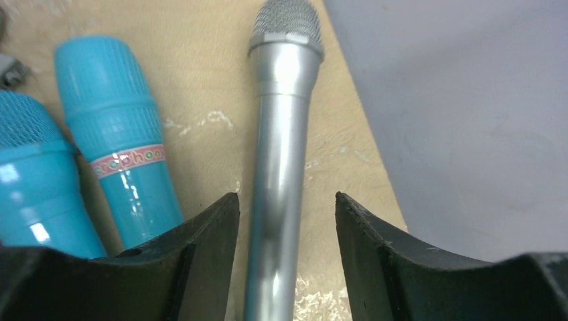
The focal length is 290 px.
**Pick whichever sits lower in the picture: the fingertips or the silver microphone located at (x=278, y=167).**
the fingertips

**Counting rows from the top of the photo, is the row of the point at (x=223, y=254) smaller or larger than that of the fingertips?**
larger

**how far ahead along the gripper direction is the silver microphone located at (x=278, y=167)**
about 3.6 centimetres

